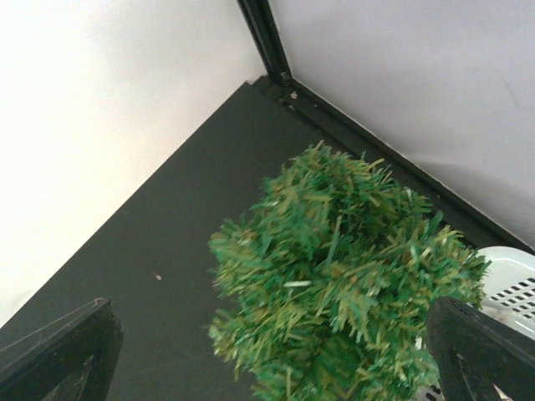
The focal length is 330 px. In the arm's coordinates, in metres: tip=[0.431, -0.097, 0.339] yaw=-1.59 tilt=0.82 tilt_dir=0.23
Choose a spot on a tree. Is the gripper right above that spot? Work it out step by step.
Tree: pixel (302, 275)
Where the gripper would land: (313, 314)
Offset right in the picture ≈ -0.003 m
Offset up in the picture ≈ 0.020 m
Picture right, in the arm's axes = (cos(yaw), sin(yaw)) = (cos(-1.59), sin(-1.59)) = (-0.019, -1.000)
Picture up, in the arm's axes = (-sin(yaw), cos(yaw)) = (1.000, -0.019)
Move = offset right · picture right + offset up · picture up = -0.003 · (-0.019, -1.000) + 0.020 · (1.000, -0.019) = (0.020, 0.003) m
Goal = tip + move = (0.431, -0.097) + (0.020, 0.003) = (0.451, -0.094) m
Distance to move = √(0.020² + 0.003²) = 0.02022 m
Lined up (within 0.02 m)? 0.02022 ≥ 0.02, so no
